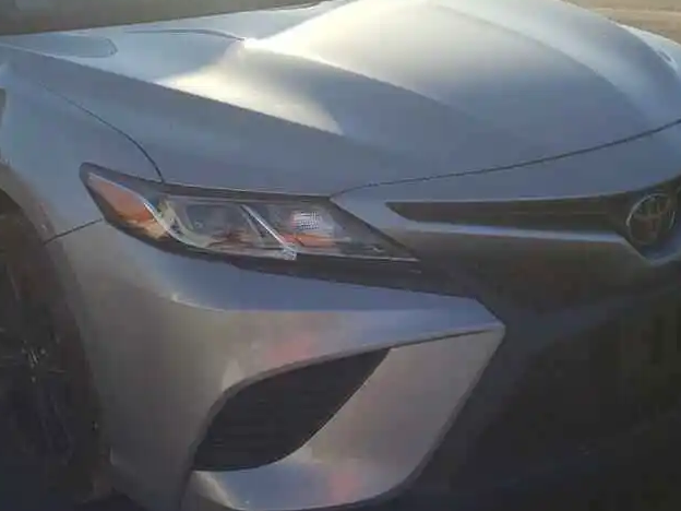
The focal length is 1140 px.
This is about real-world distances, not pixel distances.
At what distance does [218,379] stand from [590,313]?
72 centimetres

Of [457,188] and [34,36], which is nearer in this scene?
[457,188]

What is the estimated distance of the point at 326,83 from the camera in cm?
256

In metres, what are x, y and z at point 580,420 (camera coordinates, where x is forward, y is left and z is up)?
(2.26, -0.46, -0.32)

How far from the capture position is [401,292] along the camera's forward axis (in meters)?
2.14

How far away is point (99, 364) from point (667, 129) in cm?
134

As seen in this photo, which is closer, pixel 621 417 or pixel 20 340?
pixel 621 417

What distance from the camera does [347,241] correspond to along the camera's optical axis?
218cm

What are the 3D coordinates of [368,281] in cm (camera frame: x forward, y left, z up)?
(215, -5, -5)

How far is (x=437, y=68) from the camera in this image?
8.71ft

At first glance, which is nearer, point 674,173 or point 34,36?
point 674,173

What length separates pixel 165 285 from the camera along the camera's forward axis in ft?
7.27

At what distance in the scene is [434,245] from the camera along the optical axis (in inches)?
85.2

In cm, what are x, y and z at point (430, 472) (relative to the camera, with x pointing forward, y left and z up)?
(217, -17, -40)

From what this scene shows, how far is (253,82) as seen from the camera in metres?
2.57

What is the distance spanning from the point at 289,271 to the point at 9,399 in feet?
3.67

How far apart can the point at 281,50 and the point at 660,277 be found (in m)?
1.06

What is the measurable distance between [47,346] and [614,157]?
4.45 feet

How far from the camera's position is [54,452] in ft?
9.04

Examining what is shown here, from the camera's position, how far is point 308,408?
218 centimetres

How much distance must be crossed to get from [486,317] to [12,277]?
48.0 inches
